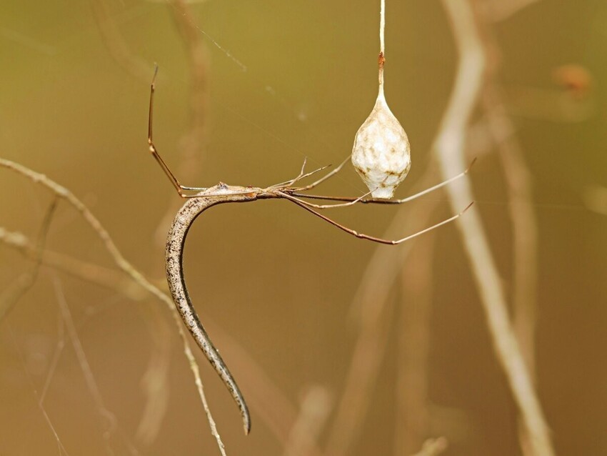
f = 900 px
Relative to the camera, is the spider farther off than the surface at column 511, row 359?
No.
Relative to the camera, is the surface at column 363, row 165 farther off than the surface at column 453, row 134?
No.
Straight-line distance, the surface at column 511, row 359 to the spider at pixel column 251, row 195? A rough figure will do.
Approx. 34 mm.
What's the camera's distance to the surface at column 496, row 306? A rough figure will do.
Approx. 81 mm.
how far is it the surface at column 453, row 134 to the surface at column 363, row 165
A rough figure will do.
Approx. 31 mm.
